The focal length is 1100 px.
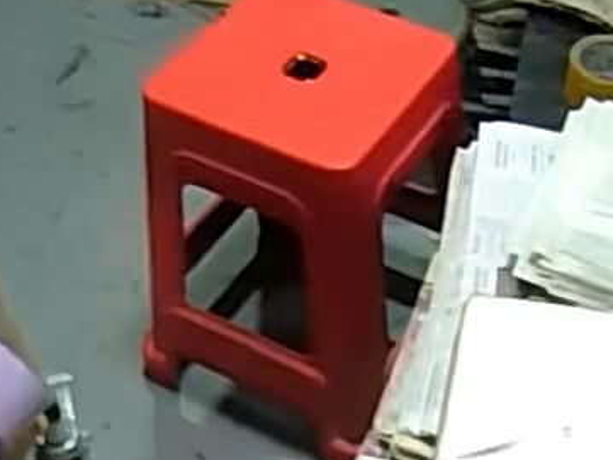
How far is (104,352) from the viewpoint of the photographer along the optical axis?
5.561 feet

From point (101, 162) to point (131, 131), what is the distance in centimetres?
7.7

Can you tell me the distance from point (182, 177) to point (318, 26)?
0.758 feet

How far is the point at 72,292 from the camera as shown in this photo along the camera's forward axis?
175.3 centimetres

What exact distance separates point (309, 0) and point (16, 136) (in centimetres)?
81.0

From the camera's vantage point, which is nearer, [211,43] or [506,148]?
[506,148]

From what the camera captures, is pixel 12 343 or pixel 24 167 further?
pixel 24 167

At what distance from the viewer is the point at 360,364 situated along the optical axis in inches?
51.74

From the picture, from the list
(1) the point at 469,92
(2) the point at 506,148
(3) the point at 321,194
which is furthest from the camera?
(1) the point at 469,92

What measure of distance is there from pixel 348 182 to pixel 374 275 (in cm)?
12.6

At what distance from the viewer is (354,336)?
4.248 feet

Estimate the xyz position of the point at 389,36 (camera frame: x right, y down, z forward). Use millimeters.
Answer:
(95, -222, 1252)

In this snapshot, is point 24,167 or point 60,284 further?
point 24,167

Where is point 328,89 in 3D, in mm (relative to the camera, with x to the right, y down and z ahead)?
(25, -157, 1231)

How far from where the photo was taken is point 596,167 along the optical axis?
39.43 inches

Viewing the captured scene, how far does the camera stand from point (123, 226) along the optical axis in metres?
1.78

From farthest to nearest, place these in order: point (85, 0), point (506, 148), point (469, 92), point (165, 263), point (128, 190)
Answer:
point (85, 0)
point (128, 190)
point (469, 92)
point (165, 263)
point (506, 148)

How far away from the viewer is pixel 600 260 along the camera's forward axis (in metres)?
0.91

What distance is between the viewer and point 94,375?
5.568 feet

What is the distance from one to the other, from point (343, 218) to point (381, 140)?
0.10m

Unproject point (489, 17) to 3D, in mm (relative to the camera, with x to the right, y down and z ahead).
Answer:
(329, -384, 1951)

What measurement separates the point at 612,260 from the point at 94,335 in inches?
39.03

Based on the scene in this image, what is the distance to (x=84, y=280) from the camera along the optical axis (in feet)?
5.75
